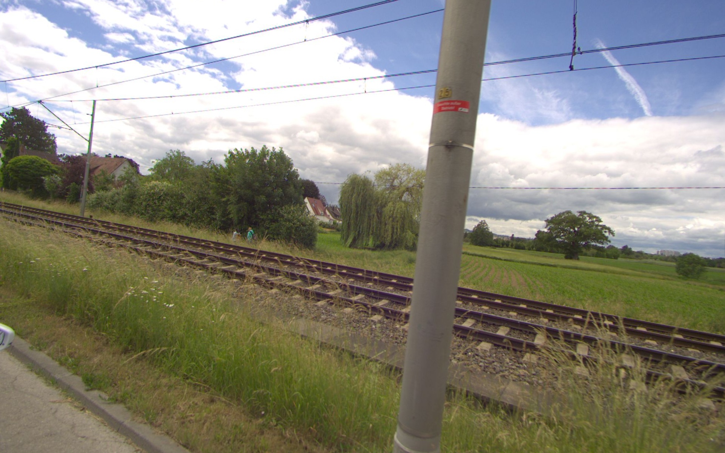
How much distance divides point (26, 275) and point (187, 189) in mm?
29924

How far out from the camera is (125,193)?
127ft

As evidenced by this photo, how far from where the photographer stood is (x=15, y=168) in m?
52.1

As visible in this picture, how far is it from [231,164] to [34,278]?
2780 centimetres

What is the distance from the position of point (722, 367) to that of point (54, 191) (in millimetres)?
61636

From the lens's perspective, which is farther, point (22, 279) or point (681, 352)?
point (681, 352)

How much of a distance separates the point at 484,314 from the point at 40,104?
106ft

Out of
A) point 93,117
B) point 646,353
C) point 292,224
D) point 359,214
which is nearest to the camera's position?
point 646,353

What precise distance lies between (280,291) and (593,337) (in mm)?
6328

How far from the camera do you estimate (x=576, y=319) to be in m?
8.22

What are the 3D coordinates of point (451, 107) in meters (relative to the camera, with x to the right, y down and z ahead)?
(0.41, -0.58, 1.73)

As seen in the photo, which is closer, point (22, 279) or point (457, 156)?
point (457, 156)

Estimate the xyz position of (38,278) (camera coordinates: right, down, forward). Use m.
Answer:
(-4.53, 0.56, 5.18)

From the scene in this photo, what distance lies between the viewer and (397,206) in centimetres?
5205

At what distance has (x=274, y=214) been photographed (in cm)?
2770

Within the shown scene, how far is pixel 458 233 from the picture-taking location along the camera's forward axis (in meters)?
1.68

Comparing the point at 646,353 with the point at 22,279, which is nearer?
the point at 22,279

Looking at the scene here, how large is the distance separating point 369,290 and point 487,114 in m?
7.44

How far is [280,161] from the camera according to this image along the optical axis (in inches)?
1094

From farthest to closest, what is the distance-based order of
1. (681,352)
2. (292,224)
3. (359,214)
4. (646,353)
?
(359,214) → (292,224) → (681,352) → (646,353)

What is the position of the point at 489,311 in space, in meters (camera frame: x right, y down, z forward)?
(2.89, 1.66, 8.57)

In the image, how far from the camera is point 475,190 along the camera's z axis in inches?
67.9

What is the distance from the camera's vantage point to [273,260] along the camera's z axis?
12953 mm
